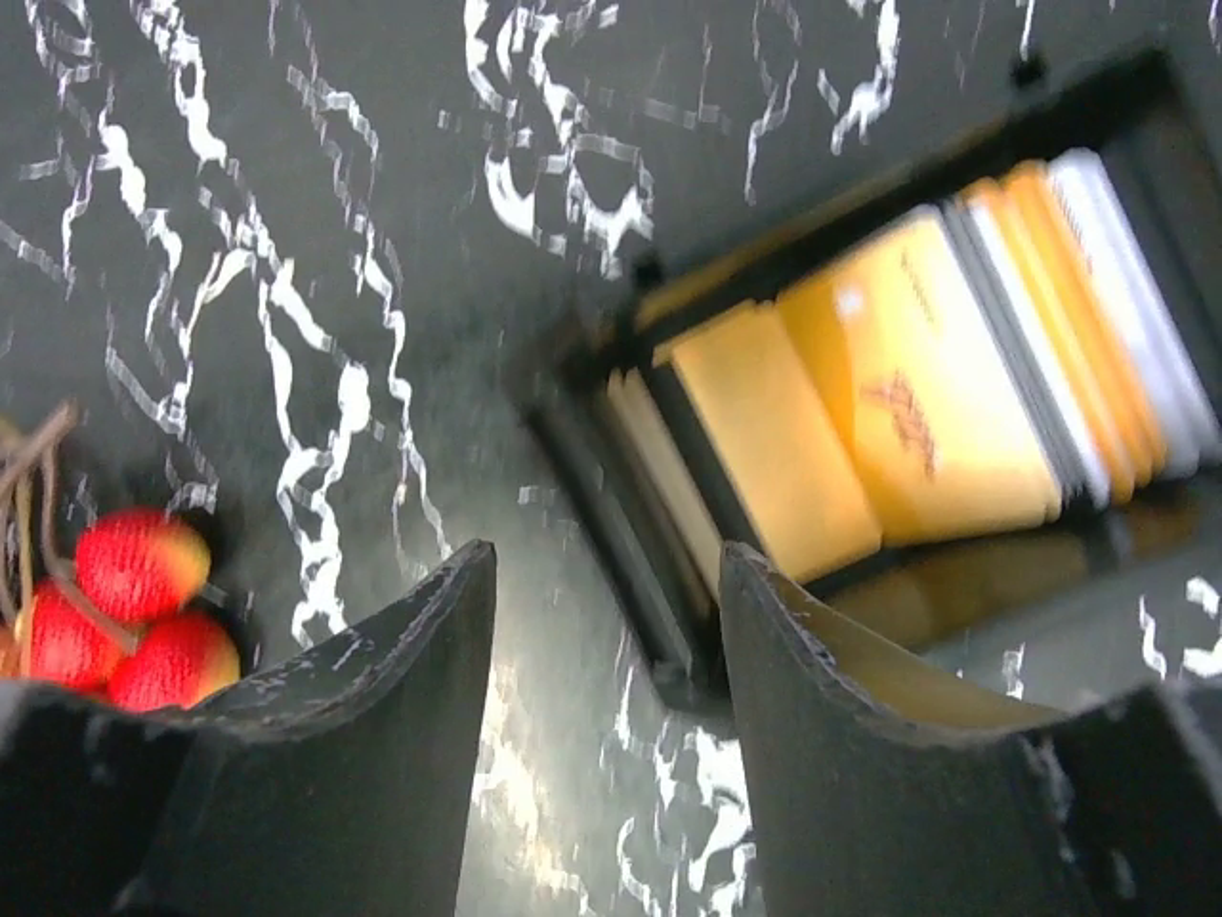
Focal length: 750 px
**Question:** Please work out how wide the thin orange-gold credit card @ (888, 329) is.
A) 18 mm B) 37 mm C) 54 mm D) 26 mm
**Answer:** C

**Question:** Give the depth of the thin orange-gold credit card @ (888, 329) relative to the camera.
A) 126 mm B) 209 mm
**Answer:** B

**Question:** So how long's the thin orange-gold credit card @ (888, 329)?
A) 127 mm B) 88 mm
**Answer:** B

